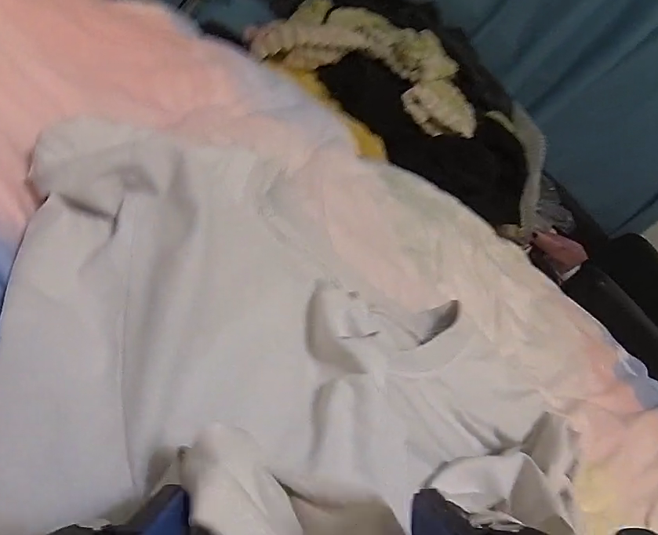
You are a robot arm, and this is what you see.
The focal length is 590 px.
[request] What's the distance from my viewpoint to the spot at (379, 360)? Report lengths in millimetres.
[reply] about 304 millimetres
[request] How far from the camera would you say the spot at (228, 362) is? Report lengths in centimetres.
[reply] about 23.5 centimetres
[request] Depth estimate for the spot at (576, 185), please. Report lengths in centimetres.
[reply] about 180.7 centimetres
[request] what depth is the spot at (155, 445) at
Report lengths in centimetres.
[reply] about 18.7 centimetres
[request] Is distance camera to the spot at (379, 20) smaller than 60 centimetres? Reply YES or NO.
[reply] NO
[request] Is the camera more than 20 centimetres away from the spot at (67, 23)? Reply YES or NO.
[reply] YES
